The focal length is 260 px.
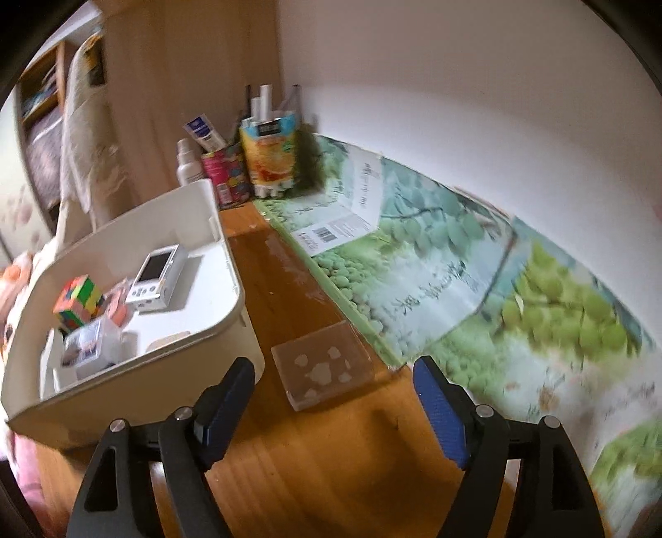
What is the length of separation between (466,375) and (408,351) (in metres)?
0.053

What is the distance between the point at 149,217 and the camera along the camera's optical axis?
9.71 inches

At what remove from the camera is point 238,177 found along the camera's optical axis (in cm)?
35.4

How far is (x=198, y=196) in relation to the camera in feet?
0.869

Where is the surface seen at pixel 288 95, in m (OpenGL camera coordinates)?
(-0.075, 0.314, -0.314)

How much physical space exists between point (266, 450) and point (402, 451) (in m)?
0.091

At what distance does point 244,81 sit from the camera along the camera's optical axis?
0.970 ft

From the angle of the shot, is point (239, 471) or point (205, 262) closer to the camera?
point (239, 471)

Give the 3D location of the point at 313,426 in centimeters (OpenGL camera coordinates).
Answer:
(-1.5, -9.1, -15.7)

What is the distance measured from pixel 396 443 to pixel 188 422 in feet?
0.438

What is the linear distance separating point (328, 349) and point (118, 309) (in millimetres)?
243

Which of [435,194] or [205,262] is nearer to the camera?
[435,194]

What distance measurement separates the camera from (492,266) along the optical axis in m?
0.186

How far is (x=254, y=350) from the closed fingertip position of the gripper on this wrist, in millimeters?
58

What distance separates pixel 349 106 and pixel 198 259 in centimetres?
26.2

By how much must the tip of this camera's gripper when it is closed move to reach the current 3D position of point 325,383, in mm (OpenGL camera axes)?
(-8, -30, -49)

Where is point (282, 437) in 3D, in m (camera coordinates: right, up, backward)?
(-0.036, -0.098, -0.151)

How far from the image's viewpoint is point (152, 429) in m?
0.062

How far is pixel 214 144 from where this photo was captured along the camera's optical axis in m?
0.293

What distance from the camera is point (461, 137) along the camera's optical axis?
0.510ft

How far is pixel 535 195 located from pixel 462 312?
0.412 feet

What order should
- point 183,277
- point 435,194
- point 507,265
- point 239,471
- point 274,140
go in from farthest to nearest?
point 274,140
point 183,277
point 435,194
point 507,265
point 239,471

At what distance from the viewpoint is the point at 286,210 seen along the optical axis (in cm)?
35.4

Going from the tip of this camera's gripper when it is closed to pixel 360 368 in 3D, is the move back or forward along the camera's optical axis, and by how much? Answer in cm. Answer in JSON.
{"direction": "forward", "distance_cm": 5.8}

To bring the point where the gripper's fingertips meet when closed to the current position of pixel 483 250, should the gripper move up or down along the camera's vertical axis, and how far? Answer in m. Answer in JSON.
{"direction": "up", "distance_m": 0.072}

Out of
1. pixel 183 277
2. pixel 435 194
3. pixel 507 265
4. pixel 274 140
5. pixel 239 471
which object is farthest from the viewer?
pixel 274 140

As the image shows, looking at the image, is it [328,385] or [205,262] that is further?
[205,262]
